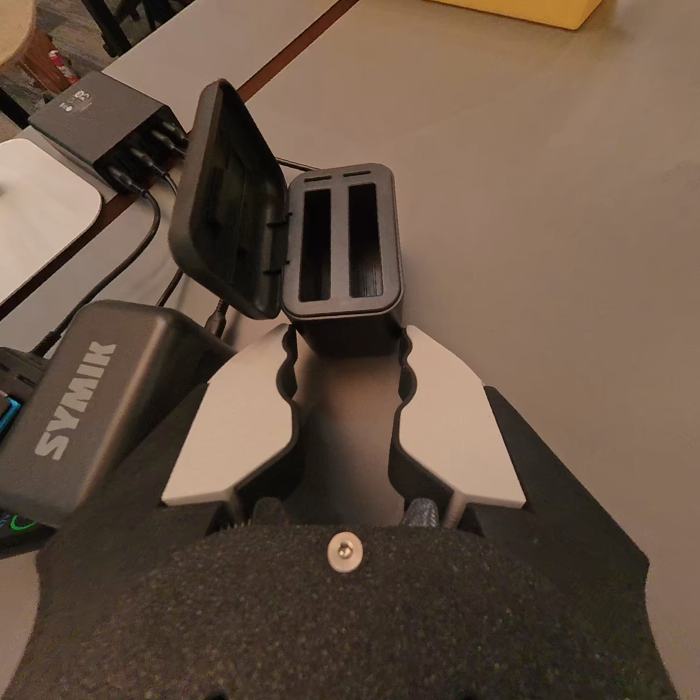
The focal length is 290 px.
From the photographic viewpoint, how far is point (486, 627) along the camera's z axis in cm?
4.2

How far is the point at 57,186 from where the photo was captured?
0.228 metres

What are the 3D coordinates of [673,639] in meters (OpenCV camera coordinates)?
(0.112, 0.100, 0.101)

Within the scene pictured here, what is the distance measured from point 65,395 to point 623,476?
0.210 meters

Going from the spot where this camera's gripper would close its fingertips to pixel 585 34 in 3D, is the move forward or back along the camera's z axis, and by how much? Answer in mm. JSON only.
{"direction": "forward", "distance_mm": 71}

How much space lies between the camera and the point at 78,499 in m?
0.086

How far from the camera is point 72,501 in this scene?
86 mm

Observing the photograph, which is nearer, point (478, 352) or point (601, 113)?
point (478, 352)

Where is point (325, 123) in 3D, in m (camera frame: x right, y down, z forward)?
(-0.019, -0.169, 0.219)

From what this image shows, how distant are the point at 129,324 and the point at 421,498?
0.111 metres

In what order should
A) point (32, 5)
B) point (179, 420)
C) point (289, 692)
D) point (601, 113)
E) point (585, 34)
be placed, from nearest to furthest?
point (289, 692), point (179, 420), point (32, 5), point (601, 113), point (585, 34)

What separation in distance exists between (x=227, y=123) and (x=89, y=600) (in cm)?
13.5

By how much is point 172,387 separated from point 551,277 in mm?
183

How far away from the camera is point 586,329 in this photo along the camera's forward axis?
0.142 metres

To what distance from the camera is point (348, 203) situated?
0.124 metres

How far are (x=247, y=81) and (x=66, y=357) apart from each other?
27.6 centimetres

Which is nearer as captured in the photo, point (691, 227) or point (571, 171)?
point (691, 227)

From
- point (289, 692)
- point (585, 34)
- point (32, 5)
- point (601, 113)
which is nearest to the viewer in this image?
point (289, 692)

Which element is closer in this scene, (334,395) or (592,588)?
(592,588)

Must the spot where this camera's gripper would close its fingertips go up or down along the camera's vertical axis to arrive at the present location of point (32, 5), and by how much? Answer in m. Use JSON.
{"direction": "up", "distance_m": 0.143}

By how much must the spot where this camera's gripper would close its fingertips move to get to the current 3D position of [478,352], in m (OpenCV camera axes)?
(0.065, 0.011, 0.002)

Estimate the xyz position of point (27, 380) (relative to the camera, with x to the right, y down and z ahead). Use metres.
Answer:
(-0.127, 0.012, 0.115)

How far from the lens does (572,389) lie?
0.439ft

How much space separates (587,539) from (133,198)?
30.2cm

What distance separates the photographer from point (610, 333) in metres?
0.140

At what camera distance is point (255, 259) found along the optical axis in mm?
115

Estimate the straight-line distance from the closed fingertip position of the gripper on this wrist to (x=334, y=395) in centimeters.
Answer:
3.3
